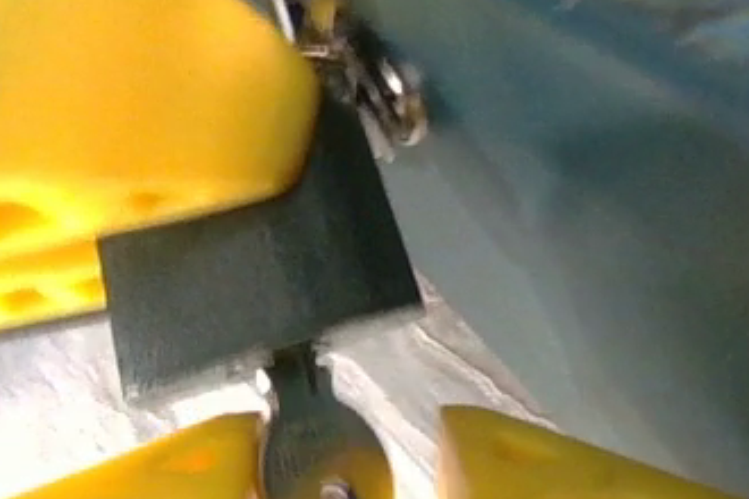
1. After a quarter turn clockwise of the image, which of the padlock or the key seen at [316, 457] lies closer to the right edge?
the padlock
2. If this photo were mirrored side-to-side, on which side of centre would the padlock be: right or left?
right
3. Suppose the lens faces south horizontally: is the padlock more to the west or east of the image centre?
east
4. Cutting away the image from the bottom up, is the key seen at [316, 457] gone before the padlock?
yes
